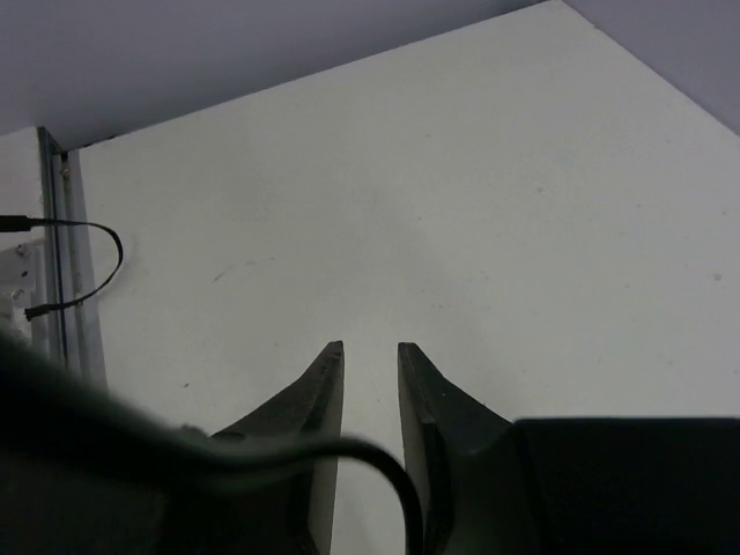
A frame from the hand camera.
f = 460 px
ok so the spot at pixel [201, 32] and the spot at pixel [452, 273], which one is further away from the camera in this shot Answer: That would be the spot at pixel [201, 32].
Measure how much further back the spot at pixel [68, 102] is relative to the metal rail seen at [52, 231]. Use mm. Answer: by 75 mm
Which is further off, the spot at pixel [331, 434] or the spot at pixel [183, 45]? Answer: It's the spot at pixel [183, 45].
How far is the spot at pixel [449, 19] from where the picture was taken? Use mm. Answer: The depth is 672 mm.
